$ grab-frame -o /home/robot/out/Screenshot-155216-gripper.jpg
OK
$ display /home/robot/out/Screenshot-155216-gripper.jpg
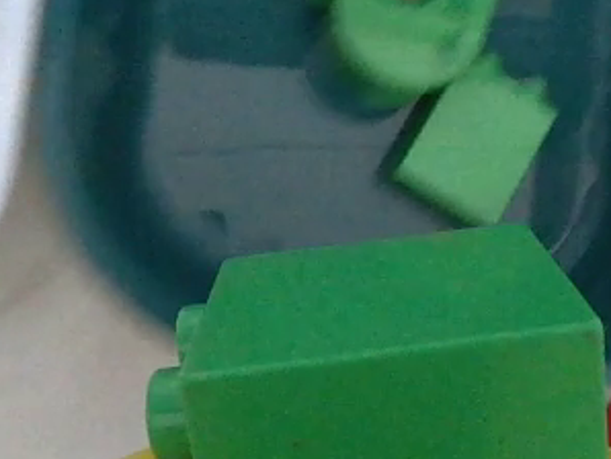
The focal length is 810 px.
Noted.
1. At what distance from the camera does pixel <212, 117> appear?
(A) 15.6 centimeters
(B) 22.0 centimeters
B
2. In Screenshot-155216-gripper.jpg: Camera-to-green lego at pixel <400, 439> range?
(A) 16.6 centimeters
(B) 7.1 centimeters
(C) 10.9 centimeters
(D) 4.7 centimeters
B
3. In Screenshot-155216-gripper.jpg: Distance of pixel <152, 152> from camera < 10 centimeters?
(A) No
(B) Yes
A
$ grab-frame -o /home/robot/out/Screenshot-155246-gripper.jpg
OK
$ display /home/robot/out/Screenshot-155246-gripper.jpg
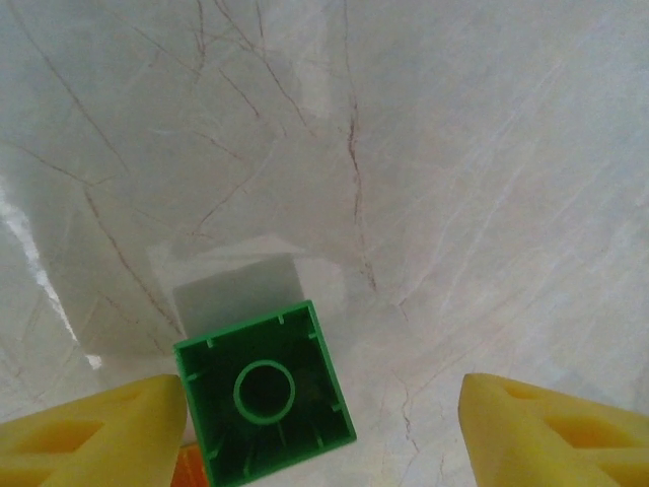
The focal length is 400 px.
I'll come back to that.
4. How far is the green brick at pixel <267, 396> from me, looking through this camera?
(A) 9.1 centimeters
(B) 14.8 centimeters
A
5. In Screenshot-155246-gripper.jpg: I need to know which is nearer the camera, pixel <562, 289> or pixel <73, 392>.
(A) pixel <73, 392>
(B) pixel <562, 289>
A
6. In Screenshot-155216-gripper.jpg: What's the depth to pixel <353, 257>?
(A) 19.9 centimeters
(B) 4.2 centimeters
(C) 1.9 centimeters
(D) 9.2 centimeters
D
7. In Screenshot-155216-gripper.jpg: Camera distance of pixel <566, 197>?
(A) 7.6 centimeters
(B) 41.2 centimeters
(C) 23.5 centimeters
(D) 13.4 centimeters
C
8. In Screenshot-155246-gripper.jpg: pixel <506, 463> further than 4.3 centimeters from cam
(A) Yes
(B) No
A
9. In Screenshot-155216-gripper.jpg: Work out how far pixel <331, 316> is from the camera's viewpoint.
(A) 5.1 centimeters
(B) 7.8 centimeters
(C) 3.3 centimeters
B
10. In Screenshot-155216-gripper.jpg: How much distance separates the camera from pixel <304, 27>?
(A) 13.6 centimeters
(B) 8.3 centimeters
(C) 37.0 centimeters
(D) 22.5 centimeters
D
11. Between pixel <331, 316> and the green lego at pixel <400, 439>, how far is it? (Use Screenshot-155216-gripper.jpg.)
1.3 centimeters
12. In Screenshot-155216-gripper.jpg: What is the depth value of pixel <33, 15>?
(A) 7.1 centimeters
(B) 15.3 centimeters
B
